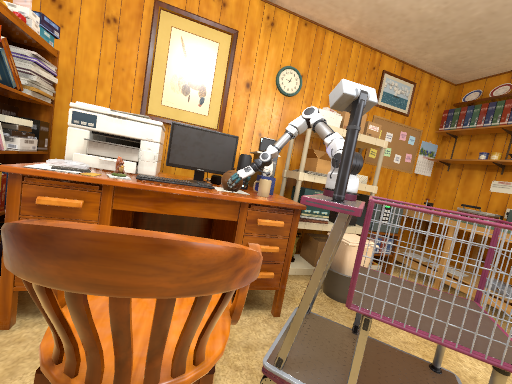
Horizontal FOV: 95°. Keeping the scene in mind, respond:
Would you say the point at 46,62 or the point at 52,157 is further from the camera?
the point at 52,157

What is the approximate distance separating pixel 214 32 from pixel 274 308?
2.27m

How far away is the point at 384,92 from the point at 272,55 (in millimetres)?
1409

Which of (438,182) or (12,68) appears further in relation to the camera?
(438,182)

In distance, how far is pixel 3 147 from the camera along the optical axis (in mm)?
1226

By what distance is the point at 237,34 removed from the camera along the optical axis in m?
2.10

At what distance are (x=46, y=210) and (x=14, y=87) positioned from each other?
2.458ft

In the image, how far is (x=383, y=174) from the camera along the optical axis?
9.506 feet

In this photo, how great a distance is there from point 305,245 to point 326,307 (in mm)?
779

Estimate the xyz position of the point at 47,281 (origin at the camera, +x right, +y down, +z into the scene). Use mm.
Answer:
(-312, 134, 351)

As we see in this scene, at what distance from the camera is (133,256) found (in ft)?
1.11

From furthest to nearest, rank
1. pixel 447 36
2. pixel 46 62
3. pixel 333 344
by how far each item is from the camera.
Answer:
pixel 447 36
pixel 46 62
pixel 333 344

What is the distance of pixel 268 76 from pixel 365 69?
1163mm

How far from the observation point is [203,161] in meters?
1.59

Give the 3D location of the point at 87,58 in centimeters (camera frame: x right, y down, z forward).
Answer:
(-129.8, -102.9, 180.8)

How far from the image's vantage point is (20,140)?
133.3 centimetres

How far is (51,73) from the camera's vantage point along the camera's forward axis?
1546 mm

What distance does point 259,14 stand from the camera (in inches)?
84.91

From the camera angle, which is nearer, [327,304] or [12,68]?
[12,68]

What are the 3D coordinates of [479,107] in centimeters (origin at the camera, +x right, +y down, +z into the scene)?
(246.1, -93.1, 258.3)

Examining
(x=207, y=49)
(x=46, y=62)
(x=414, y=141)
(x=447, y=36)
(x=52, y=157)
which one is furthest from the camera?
(x=414, y=141)

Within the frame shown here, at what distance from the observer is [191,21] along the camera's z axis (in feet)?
6.50

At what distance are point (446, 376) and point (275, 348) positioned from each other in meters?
0.80
